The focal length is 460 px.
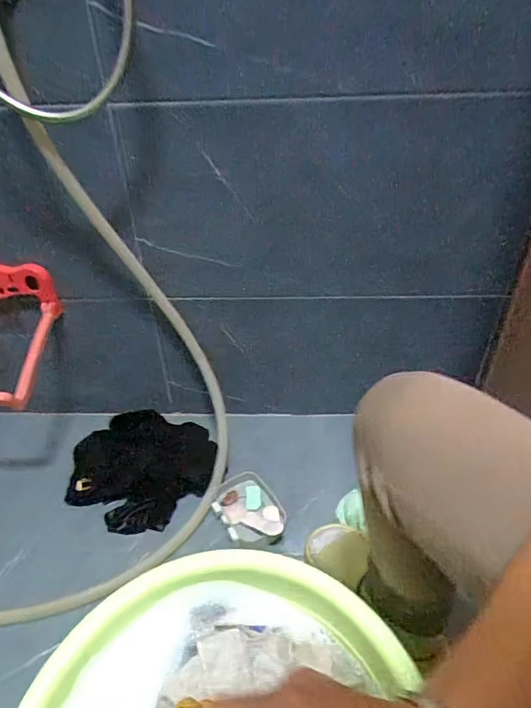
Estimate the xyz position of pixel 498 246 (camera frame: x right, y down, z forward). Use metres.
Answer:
(0.366, -0.168, 0.729)

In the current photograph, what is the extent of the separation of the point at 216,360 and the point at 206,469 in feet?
0.696

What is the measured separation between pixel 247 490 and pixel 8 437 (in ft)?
1.723

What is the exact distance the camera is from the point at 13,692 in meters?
0.602

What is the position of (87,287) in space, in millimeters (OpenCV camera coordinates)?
(-317, -119, 824)

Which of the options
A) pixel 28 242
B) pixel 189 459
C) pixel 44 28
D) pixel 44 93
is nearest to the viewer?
pixel 44 28

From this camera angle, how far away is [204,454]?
0.861 meters

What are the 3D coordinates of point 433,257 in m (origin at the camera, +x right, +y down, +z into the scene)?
(0.268, -0.154, 0.741)

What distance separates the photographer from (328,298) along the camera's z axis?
2.679 ft

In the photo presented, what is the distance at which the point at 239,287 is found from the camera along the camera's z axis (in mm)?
801

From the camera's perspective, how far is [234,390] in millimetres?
969

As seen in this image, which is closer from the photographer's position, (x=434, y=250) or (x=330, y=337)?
(x=434, y=250)

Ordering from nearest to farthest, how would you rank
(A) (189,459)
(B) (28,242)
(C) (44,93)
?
(C) (44,93)
(B) (28,242)
(A) (189,459)

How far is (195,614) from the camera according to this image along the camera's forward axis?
0.540 meters

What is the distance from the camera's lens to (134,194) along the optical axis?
74.0 centimetres

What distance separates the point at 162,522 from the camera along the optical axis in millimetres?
803

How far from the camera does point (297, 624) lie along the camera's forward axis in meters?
0.544

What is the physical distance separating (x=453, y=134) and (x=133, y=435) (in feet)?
2.310

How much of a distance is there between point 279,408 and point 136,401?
30.3 cm

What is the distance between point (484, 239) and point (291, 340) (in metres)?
0.368

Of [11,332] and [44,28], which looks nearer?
[44,28]

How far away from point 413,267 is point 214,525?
53.8cm

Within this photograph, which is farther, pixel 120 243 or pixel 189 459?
pixel 189 459
